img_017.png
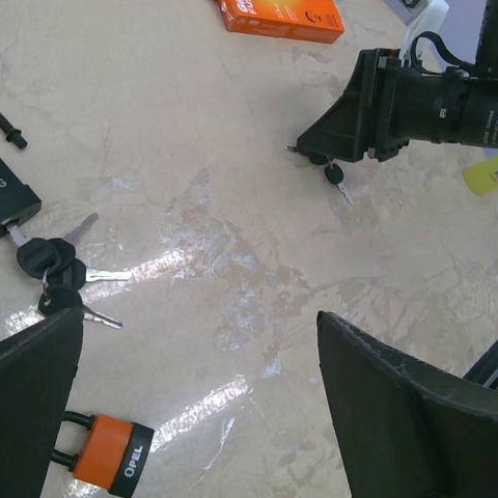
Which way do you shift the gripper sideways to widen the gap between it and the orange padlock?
right
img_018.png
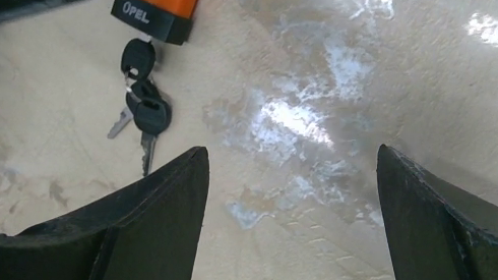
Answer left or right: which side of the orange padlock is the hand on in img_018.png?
right
